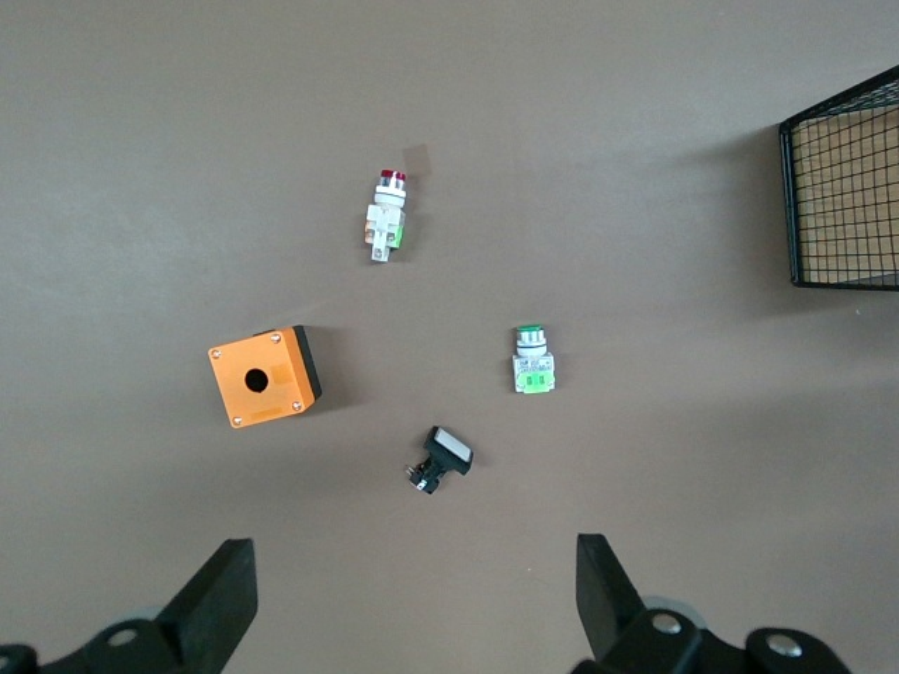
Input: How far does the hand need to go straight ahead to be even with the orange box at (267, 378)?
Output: 33.6 cm
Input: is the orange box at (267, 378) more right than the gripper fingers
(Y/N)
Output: N
